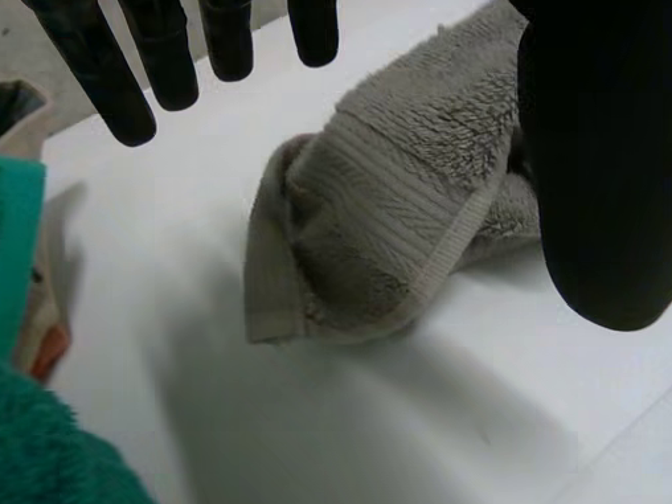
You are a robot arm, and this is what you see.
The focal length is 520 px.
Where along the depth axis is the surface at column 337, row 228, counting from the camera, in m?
about 0.170m
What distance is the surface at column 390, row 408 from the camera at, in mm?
about 158mm
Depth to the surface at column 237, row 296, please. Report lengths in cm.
about 22.1cm
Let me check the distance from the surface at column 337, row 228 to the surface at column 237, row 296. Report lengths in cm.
about 7.2cm
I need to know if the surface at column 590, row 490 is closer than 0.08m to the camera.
nope
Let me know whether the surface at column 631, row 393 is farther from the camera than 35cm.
nope
